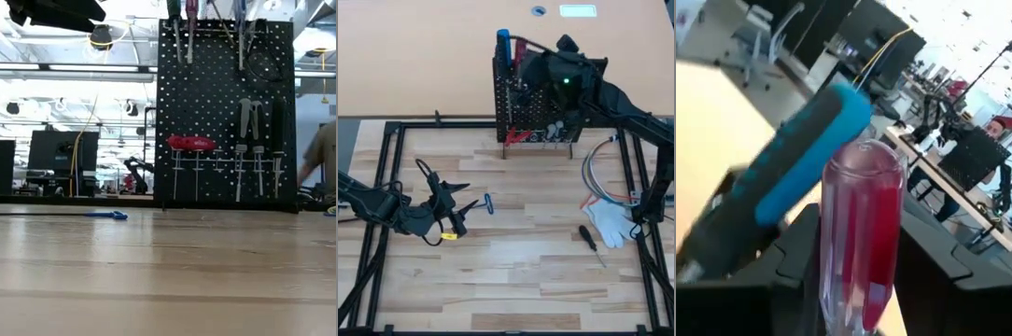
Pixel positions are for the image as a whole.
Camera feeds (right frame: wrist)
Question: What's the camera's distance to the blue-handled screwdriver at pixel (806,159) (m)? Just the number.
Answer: 0.12

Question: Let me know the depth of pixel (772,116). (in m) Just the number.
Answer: 2.35

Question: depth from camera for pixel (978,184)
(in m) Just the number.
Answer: 2.09

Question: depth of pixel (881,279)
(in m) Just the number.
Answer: 0.09

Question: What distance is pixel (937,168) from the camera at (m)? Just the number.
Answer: 1.94

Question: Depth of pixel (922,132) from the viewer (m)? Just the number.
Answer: 2.11

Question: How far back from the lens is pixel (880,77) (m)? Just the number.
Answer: 2.20

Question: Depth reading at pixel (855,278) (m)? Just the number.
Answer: 0.09

